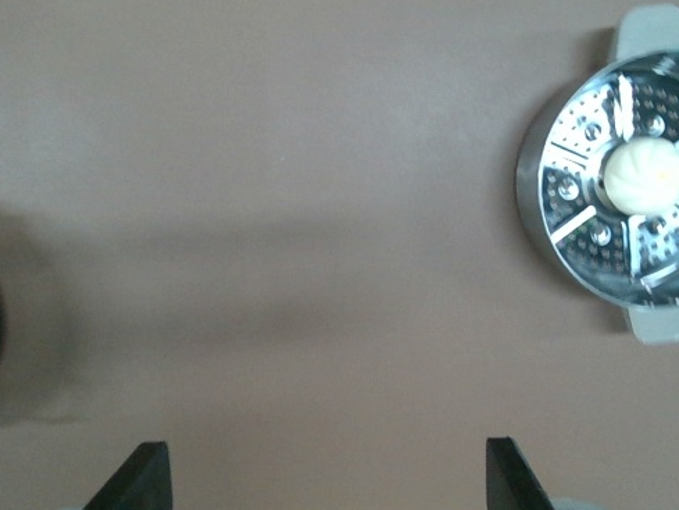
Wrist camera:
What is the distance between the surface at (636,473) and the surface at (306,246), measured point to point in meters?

0.459 meters

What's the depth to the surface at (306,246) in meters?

0.574 meters

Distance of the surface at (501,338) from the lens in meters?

0.580 meters

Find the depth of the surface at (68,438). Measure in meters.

0.626 meters

